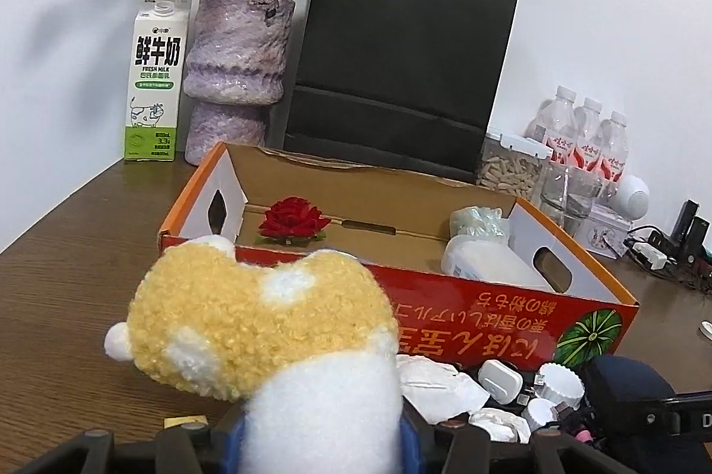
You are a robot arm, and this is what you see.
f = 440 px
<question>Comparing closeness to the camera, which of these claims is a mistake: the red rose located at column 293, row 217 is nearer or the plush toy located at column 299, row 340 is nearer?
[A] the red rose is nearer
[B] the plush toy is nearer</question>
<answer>[A]</answer>
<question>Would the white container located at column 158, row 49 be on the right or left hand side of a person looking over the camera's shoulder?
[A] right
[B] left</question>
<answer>[B]</answer>
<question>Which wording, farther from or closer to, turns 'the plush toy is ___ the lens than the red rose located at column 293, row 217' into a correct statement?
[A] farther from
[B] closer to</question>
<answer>[B]</answer>
